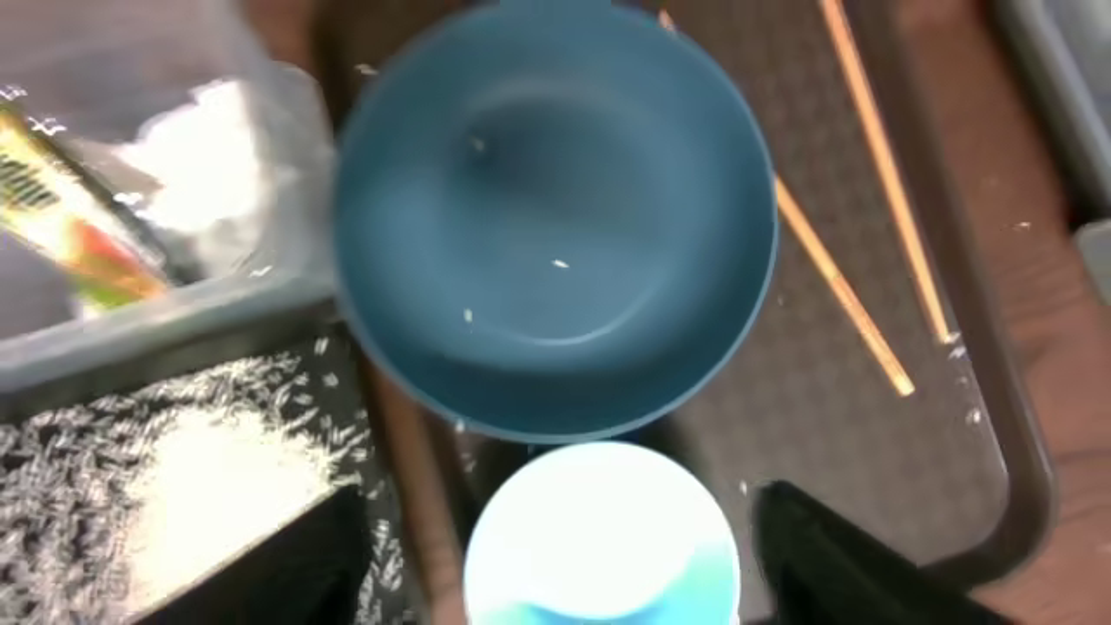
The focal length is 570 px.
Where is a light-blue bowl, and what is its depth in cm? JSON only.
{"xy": [598, 542], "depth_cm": 28.1}
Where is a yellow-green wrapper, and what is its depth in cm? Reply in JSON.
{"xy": [72, 219], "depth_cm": 24.2}
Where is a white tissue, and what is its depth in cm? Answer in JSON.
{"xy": [198, 141], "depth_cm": 26.4}
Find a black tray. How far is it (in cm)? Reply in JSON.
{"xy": [157, 469], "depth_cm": 28.7}
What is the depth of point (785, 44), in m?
0.302
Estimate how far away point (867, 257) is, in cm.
29.5
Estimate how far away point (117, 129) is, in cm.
29.4
